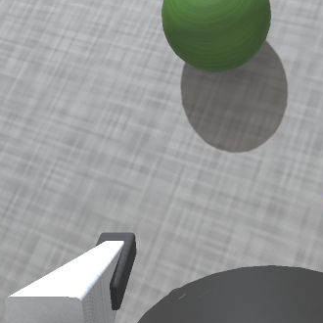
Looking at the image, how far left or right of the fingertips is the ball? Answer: I'd say 1.1 cm left.
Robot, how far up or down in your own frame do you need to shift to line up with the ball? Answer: That's 6.2 cm up, gripper frame.
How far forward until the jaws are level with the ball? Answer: 11.3 cm.
